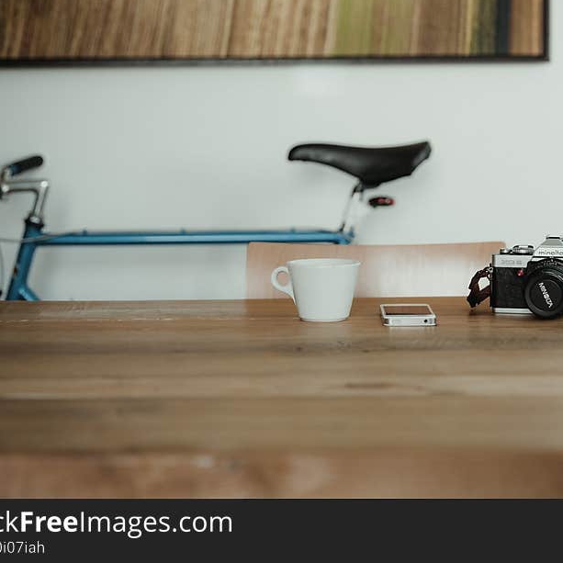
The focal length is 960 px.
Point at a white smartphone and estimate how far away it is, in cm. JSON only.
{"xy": [408, 314], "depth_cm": 105.4}
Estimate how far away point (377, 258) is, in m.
1.487
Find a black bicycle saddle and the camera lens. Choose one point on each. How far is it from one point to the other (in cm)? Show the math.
Black bicycle saddle: at (365, 160), depth ≈ 198.5 cm
Camera lens: at (551, 288), depth ≈ 107.6 cm
Gap across the image ≈ 30.4 cm
Depth gap = 198.5 - 107.6 = 90.9 cm
Straight-line distance = √(gap across the image² + depth gap²) = √(30.4² + 90.9²) = 95.8 cm
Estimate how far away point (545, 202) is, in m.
2.256
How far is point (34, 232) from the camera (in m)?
2.027
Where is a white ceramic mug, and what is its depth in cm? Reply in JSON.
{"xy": [320, 287], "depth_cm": 106.5}
